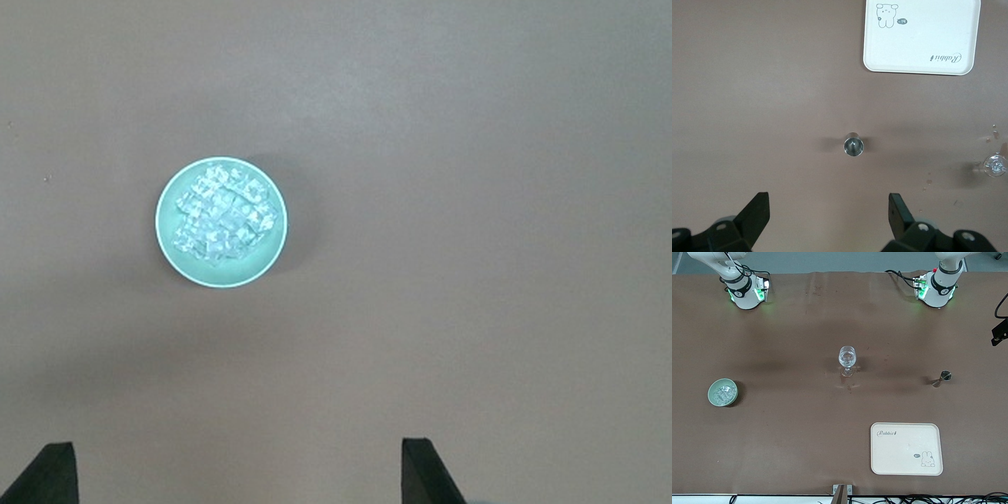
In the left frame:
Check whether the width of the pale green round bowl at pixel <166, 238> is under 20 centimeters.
Yes.
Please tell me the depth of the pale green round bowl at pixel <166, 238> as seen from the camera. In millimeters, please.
Maybe 576 millimeters.
